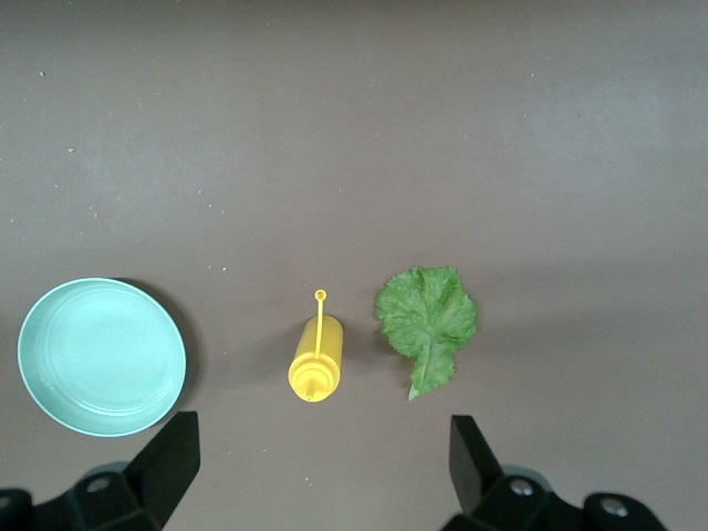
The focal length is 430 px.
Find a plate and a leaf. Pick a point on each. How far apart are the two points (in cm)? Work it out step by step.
Plate: pixel (102, 358), depth ≈ 52.8 cm
Leaf: pixel (426, 312), depth ≈ 52.1 cm
Difference in the image plane ≈ 40.6 cm
Depth difference = 52.8 − 52.1 = 0.7 cm
Straight-line distance = √(difference in the image plane² + depth difference²) = √(40.6² + 0.7²) = 40.6 cm
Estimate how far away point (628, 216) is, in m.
0.517
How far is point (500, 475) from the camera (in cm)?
11.5
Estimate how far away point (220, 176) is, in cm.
50.4
